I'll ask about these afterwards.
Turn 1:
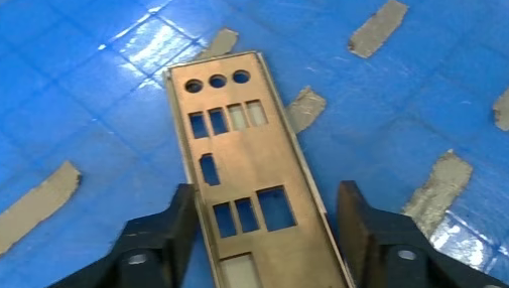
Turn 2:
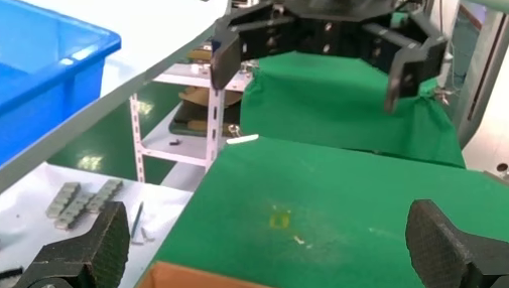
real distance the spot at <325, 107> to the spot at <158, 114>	1.46 meters
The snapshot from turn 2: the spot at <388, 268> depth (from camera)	0.65 meters
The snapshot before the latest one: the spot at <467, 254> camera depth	0.15 meters
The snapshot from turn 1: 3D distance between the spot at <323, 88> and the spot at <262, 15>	0.05 meters
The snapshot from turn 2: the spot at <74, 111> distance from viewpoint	0.40 meters
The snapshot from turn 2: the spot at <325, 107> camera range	1.44 meters
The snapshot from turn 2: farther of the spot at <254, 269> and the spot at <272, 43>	The spot at <254, 269>
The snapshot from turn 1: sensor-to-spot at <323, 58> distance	0.20 meters
